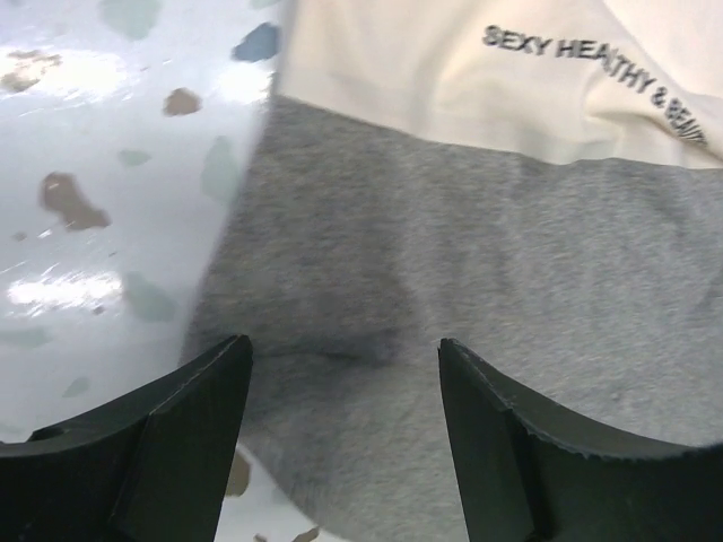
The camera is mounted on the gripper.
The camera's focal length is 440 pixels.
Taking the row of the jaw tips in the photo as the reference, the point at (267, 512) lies below it.
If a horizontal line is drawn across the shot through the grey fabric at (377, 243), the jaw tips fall below it.
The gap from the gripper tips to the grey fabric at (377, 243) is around 4.0cm.
